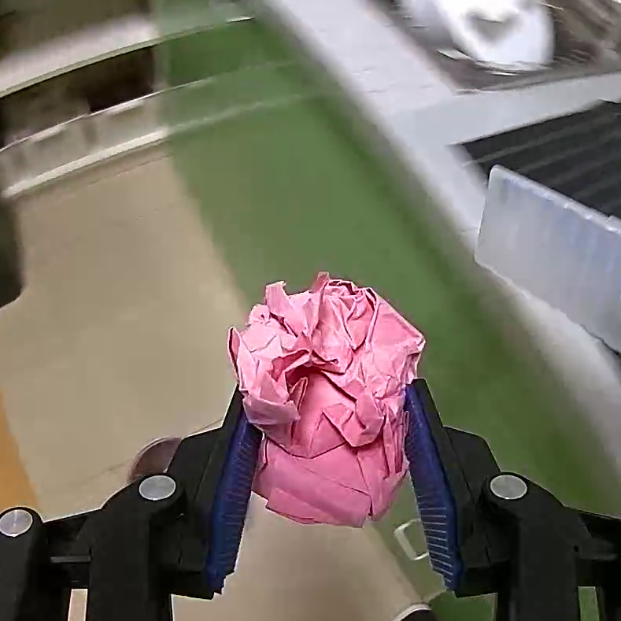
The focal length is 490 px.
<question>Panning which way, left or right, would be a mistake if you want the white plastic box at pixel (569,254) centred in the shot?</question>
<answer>left</answer>
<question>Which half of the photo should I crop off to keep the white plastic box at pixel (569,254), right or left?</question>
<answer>left</answer>
